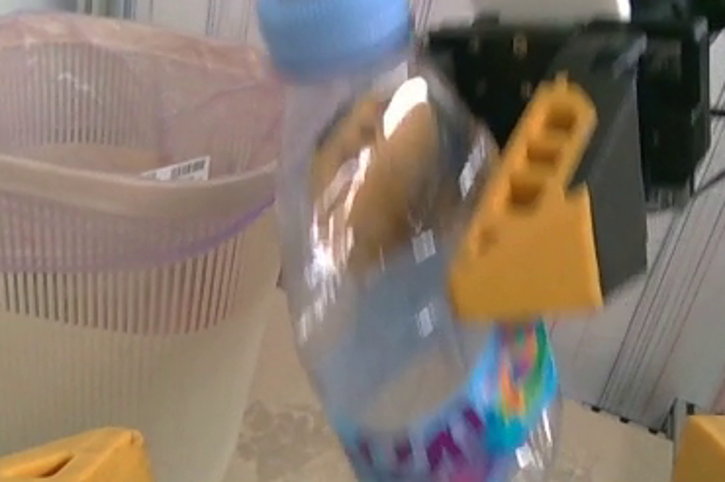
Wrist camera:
**Question:** Quick check: if the gripper pushes 35 centimeters straight ahead, do the fingertips go beyond the bin near x=83, y=289?
A: No
B: Yes
**Answer:** B

**Question:** In the photo, is the blue-capped bottle near x=439, y=404 right or left of the bin near x=83, y=289?
A: right
B: left
**Answer:** A

**Question:** Quick one: is the bin near x=83, y=289 farther from the lens than the blue-capped bottle near x=439, y=404, or closer?
A: closer
B: farther
**Answer:** B

